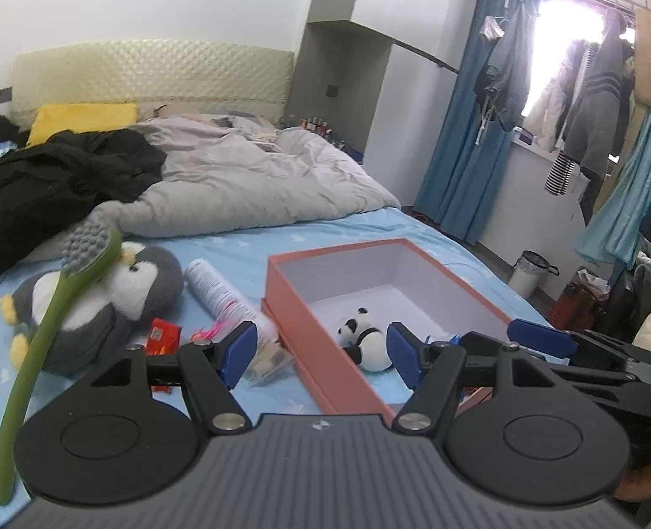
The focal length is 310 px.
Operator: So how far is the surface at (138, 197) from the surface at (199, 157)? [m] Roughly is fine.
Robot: 0.4
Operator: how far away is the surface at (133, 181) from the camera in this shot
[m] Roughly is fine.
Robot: 0.6
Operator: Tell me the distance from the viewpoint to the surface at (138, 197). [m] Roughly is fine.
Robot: 0.6
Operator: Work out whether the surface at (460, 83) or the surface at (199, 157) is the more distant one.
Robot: surface at (460, 83)
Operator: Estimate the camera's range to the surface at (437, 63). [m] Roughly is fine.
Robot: 1.8
